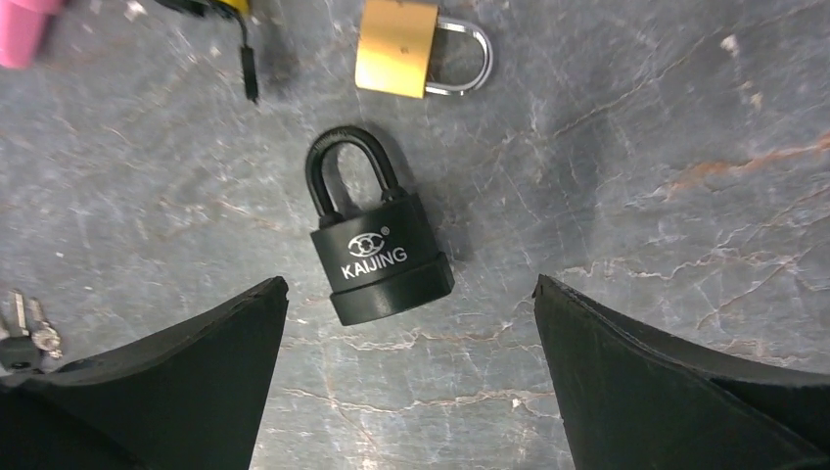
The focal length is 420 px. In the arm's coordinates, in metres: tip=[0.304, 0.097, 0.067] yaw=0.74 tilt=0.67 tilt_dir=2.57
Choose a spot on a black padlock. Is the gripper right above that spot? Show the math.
Black padlock: pixel (378, 260)
Spot straight below the gripper: (427, 255)
Offset right in the picture ~ -0.021 m
Offset up in the picture ~ -0.002 m
Picture right, in the arm's axes = (cos(yaw), sin(yaw)) = (cos(0.74), sin(0.74)) = (0.738, 0.674)
Picture up, in the arm's axes = (-sin(yaw), cos(yaw)) = (-0.674, 0.738)
Move = offset right * picture right + offset up * picture up = -0.021 * (0.738, 0.674) + (-0.002) * (-0.674, 0.738) = (-0.014, -0.016) m
Goal = tip + move = (0.304, 0.097) + (-0.014, -0.016) = (0.290, 0.081) m
Distance to move = sqrt((-0.014)**2 + (-0.016)**2) = 0.021 m
Lined up (within 0.02 m)? 0.021 >= 0.02, so no
